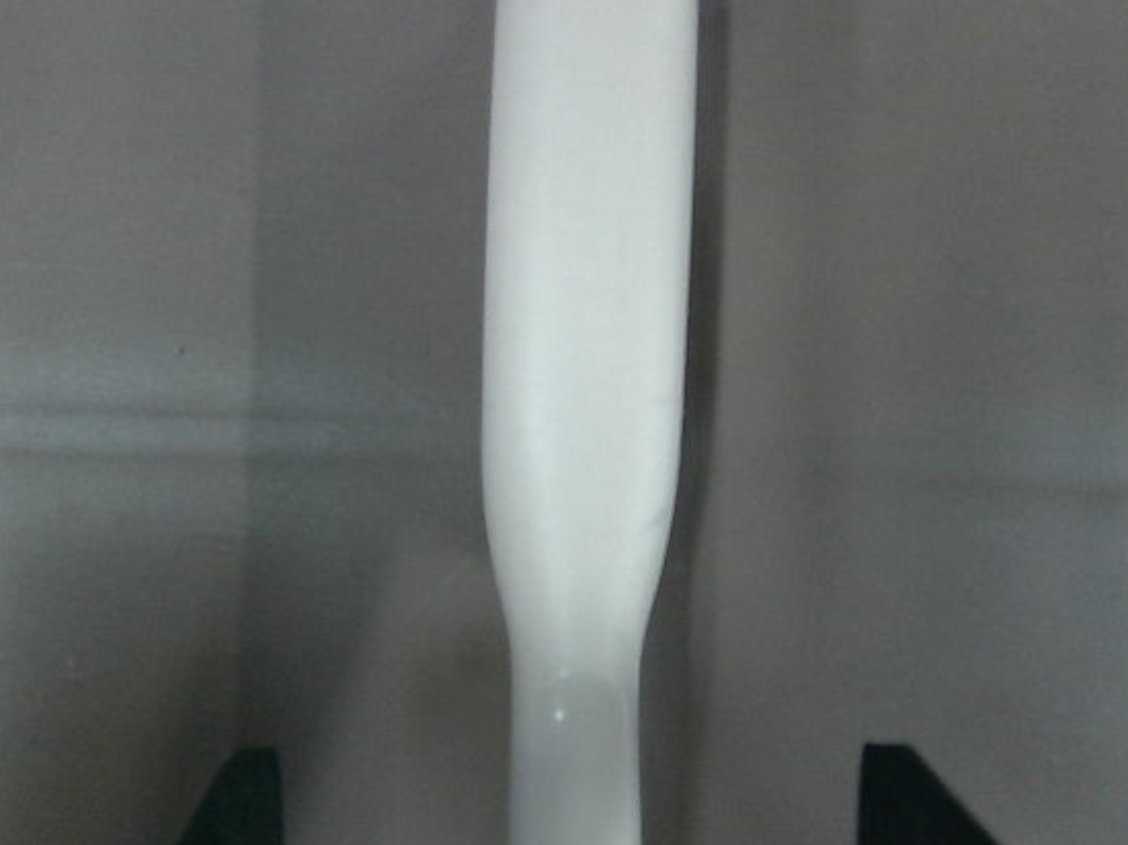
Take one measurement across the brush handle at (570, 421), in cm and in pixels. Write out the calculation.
Real size ≈ 3.7 cm
Edge pixels: (485, 418), (680, 425)
Size in the image = √((680 − 485)² + (425 − 418)²) = 195 px
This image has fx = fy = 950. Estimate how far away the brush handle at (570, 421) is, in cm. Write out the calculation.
Distance = focal length × real size ÷ size in the image = 950 × 3.7 ÷ 195 = 18.0 cm
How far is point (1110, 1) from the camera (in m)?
0.242
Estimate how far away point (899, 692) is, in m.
0.235
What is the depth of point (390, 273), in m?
0.233
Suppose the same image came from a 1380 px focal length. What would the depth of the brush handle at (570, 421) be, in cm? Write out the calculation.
Distance = focal length × real size ÷ size in the image = 1380 × 3.7 ÷ 195 = 26.2 cm
